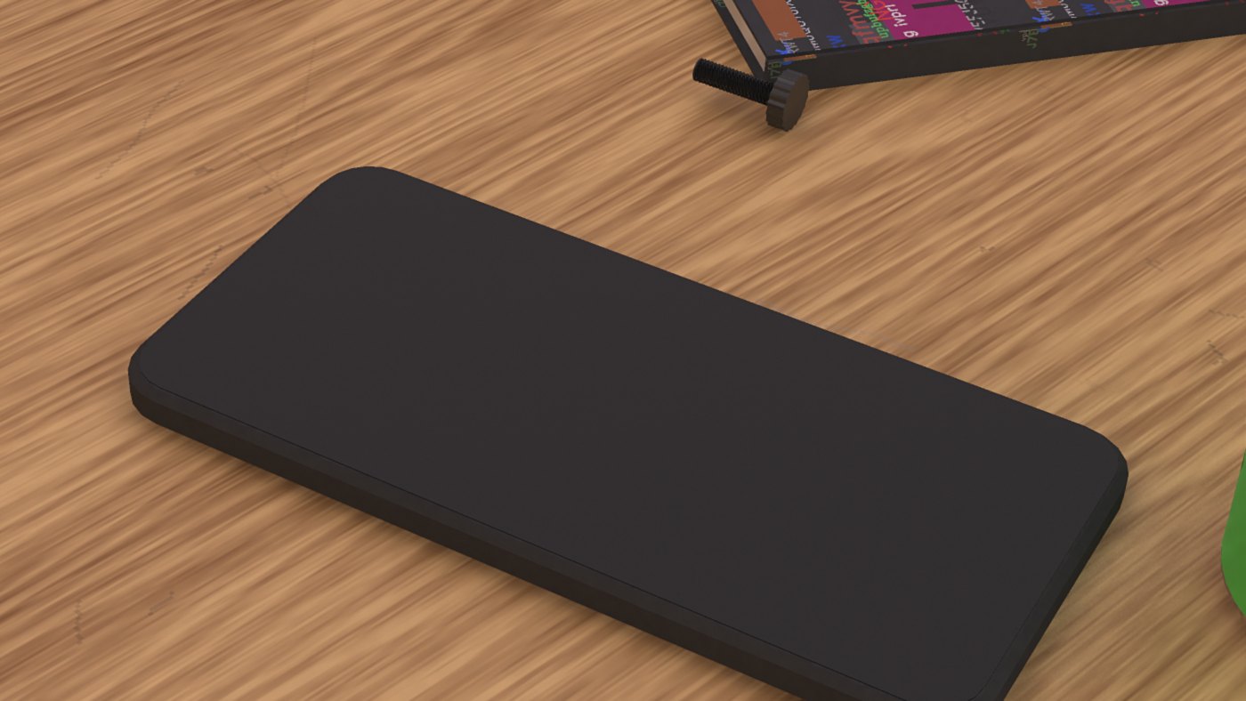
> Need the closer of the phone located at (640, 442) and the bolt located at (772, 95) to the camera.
phone
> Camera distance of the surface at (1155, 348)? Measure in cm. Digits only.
48.7
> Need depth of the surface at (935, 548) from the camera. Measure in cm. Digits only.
43.2
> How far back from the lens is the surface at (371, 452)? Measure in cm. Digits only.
44.4
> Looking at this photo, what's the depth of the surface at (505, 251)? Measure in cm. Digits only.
48.7
